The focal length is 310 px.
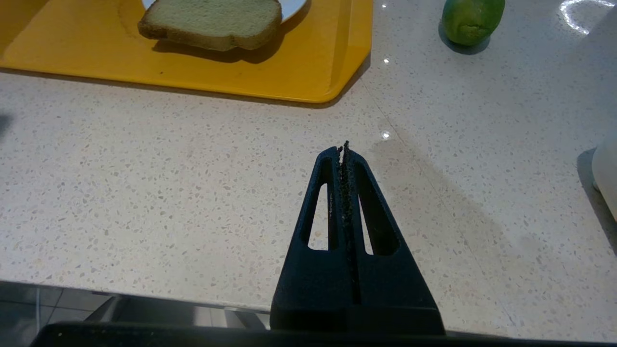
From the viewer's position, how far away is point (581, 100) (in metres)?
0.34

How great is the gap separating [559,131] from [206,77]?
14.76 inches

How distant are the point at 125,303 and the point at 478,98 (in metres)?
0.38

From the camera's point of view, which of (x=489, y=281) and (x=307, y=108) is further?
(x=307, y=108)

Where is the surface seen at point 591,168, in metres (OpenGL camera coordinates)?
(0.275, 0.006, -0.296)

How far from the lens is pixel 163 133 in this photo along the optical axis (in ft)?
0.97

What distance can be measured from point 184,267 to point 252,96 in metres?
0.17

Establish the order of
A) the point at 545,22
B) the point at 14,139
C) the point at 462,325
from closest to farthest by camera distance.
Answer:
the point at 462,325
the point at 14,139
the point at 545,22

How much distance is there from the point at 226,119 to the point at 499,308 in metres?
0.28

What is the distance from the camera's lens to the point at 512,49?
0.38 meters

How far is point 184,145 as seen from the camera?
29.0 cm

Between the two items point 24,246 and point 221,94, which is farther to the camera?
point 221,94

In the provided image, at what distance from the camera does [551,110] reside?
331 mm

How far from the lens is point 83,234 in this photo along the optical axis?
0.25m

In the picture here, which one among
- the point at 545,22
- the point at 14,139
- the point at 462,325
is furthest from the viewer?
the point at 545,22

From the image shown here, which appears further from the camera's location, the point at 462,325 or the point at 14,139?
the point at 14,139

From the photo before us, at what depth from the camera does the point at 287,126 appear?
0.998 feet

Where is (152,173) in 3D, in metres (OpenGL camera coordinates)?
(-0.139, 0.001, -0.275)

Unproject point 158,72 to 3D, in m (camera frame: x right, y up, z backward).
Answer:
(-0.161, 0.110, -0.332)

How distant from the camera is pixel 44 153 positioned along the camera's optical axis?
280mm

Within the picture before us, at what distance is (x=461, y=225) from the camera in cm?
26.2

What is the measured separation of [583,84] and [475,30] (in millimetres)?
146

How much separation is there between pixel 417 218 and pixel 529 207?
10.6 centimetres
